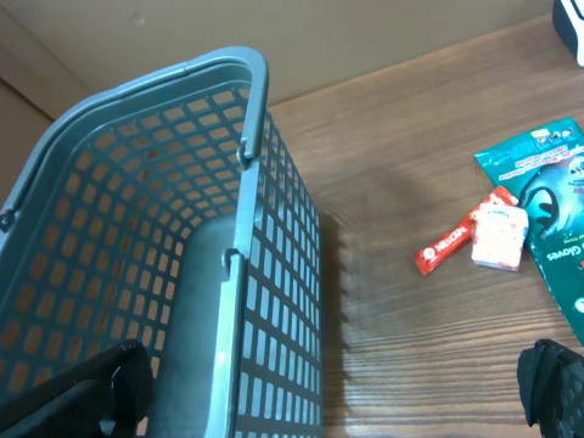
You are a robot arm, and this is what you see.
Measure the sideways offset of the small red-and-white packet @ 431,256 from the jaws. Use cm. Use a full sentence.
The lateral move that lines the hand up with the small red-and-white packet @ 431,256 is 11.6 centimetres to the right.
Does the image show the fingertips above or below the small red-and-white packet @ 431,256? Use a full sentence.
The fingertips appear below the small red-and-white packet @ 431,256 in the image.
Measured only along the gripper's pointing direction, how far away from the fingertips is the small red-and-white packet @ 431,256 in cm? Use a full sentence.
To be level with the small red-and-white packet @ 431,256, the gripper must still advance 37.1 centimetres.
